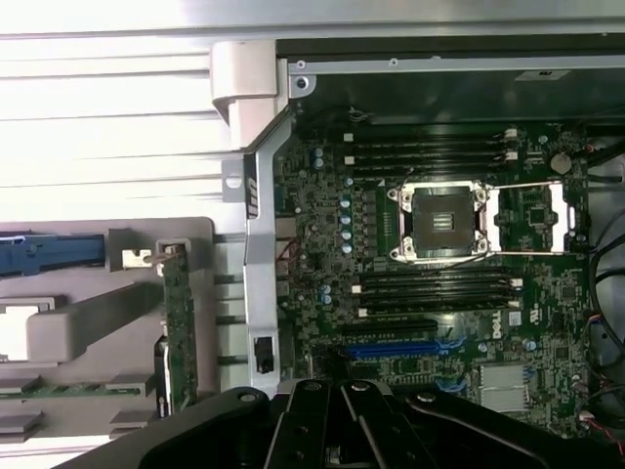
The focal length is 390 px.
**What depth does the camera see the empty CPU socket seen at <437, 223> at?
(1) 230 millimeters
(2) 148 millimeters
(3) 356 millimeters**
(3)

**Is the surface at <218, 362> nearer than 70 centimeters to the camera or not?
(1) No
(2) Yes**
(2)

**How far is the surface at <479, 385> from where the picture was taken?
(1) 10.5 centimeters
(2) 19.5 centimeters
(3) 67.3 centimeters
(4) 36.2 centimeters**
(4)

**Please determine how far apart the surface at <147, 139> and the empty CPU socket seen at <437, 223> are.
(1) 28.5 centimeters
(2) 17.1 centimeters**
(1)

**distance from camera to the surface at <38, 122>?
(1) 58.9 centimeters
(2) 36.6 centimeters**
(2)

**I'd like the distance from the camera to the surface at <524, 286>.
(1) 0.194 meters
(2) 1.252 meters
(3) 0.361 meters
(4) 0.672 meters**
(3)

